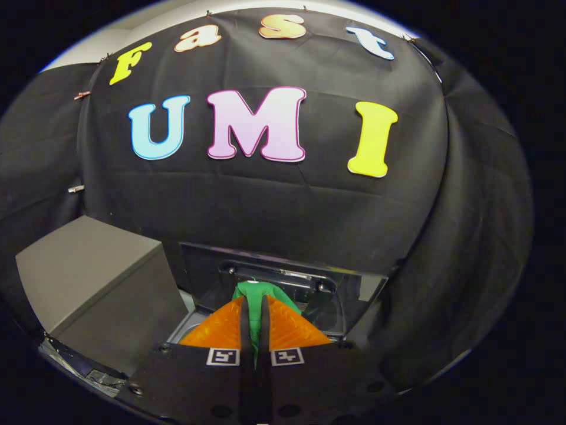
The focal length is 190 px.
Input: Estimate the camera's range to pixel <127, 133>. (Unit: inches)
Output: 23.6 inches
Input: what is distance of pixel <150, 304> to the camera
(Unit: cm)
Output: 28.1 centimeters
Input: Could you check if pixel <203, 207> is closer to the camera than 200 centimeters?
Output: yes
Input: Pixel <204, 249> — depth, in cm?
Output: 32.4 centimeters
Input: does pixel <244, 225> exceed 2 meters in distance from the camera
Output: no
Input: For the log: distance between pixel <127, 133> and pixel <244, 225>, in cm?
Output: 78.9 centimeters
